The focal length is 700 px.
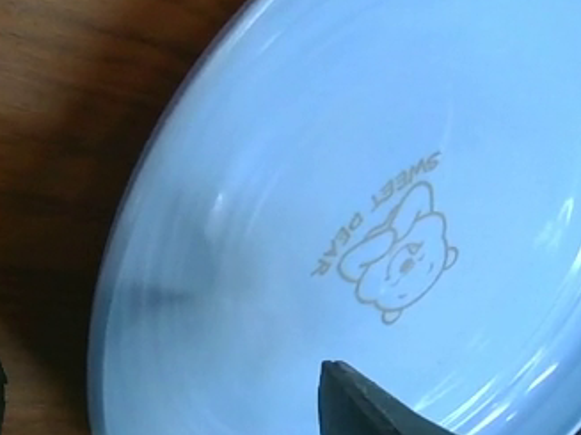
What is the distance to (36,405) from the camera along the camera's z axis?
0.507 ft

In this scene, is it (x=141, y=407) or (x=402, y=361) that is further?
(x=402, y=361)

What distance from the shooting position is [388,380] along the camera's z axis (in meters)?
0.212

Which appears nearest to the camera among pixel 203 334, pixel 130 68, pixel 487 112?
pixel 130 68

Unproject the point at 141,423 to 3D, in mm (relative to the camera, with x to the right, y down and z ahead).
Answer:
(-34, 47, 151)

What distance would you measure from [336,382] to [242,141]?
53 mm

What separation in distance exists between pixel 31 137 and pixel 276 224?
6.1 centimetres

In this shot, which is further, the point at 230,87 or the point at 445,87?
the point at 445,87

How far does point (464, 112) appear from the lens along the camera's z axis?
0.599 ft

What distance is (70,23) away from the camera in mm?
126

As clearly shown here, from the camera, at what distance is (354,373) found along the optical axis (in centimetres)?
13.4

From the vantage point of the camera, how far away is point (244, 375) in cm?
17.8

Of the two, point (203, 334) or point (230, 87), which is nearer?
point (230, 87)

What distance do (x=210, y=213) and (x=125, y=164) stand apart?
0.070 ft

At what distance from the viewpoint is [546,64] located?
0.617ft

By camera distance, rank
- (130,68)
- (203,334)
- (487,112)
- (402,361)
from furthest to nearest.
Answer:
(402,361), (487,112), (203,334), (130,68)

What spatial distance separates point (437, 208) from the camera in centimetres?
19.3

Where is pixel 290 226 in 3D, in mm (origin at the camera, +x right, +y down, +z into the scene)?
(0, 2, 167)

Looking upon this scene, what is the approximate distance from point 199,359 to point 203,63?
0.079m

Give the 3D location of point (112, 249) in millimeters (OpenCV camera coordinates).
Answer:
(-31, 6, 118)

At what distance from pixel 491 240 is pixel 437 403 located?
5.6 centimetres

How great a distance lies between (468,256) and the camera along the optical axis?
0.209m

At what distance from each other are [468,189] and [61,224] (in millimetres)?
111
